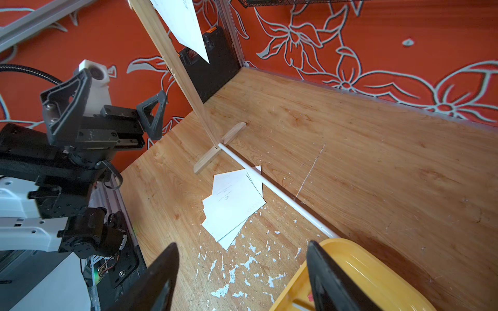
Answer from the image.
How far into the scene is the white rod at (x=255, y=175), counting from the camera? Reply in plain English. -> That's 18.1 inches.
What side-to-side motion aligns the claw with the white rod at (x=255, y=175)? Reply in plain English. -> I'd say 1.1 inches right.
